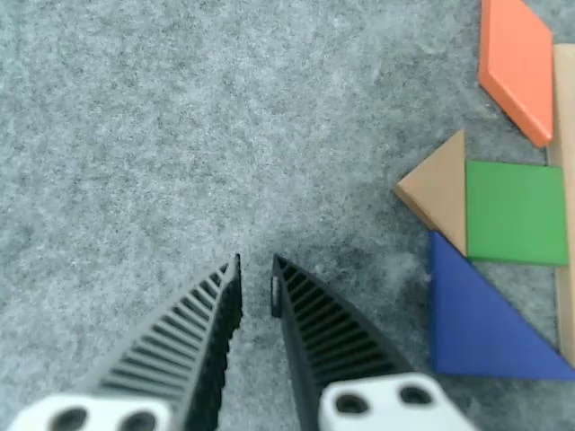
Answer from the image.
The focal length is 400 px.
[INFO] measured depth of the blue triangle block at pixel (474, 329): 14 cm
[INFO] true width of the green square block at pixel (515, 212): 3 cm
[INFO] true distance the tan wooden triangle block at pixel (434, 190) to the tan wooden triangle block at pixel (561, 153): 5 cm
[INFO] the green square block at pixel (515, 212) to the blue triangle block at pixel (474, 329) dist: 4 cm
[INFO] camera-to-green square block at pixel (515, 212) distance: 14 cm
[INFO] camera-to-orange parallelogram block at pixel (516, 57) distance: 16 cm
